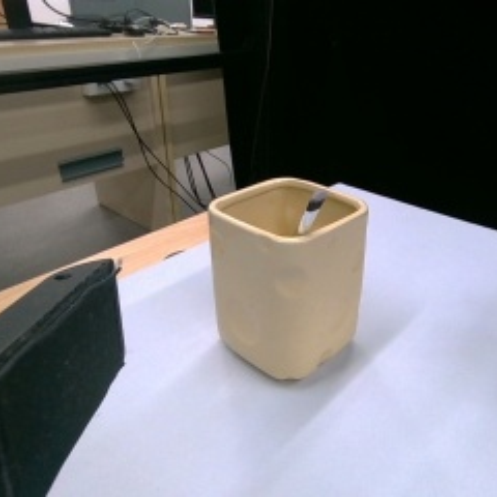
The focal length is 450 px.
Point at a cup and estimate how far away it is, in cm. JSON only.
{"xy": [288, 274], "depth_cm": 25.0}
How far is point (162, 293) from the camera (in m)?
0.390
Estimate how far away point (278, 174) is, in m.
1.490
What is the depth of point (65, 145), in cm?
136.4
